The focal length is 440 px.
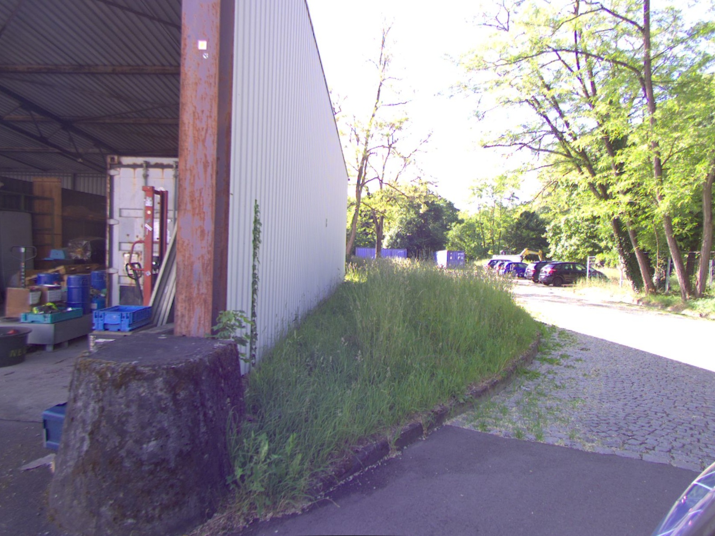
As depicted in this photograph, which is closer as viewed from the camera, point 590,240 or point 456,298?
point 456,298

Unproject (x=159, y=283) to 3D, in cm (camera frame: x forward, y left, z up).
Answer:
(382, 172, -13)

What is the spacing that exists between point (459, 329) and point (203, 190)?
407 centimetres

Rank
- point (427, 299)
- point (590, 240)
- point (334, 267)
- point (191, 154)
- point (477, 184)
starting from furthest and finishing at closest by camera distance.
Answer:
point (477, 184)
point (590, 240)
point (334, 267)
point (427, 299)
point (191, 154)

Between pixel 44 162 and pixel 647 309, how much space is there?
22.8 meters

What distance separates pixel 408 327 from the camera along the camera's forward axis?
6.45 metres

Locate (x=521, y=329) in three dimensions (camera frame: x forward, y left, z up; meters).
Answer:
(7.82, -2.86, -1.03)

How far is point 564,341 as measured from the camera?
867 centimetres

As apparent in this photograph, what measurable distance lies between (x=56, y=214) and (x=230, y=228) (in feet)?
36.1

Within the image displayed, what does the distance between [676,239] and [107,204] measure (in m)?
18.2

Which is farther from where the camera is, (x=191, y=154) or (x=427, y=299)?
(x=427, y=299)

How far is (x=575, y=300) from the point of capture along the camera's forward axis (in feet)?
59.6

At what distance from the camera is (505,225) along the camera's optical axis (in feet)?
241

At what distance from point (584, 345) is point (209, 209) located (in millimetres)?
7405

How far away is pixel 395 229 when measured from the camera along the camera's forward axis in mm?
76315

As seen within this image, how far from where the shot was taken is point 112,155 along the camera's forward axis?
6.42m

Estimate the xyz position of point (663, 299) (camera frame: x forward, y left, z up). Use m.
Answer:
(17.52, -11.94, -1.18)

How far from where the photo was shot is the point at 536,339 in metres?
8.16

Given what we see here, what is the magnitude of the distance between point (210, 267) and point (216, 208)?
20.3 inches

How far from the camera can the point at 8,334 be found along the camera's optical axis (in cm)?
515

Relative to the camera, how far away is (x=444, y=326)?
6.36 metres

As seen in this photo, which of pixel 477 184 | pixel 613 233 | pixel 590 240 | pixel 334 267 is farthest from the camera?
pixel 477 184

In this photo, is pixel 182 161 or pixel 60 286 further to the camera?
pixel 60 286
